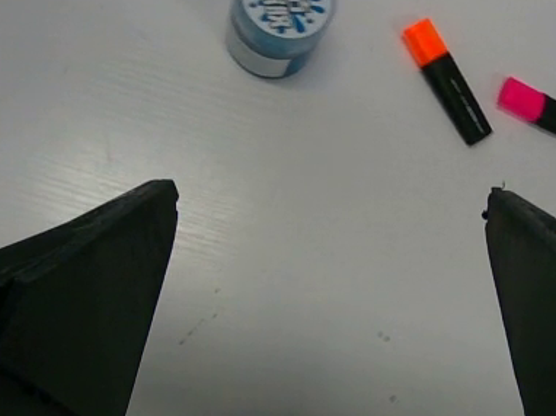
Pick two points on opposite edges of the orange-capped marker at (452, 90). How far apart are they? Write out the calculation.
Real size ≈ 10.1 cm
Edge pixels: (413, 24), (480, 138)
Apparent size = √((480 − 413)² + (138 − 24)²) = 132 px
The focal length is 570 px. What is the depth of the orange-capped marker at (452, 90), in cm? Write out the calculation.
Depth = focal length × real size / apparent size = 570 × 10.1 / 132 = 43.6 cm
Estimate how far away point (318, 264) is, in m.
0.391
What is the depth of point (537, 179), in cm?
45.6
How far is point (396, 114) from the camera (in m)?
0.435
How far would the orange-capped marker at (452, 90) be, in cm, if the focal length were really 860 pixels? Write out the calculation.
Depth = focal length × real size / apparent size = 860 × 10.1 / 132 = 65.8 cm
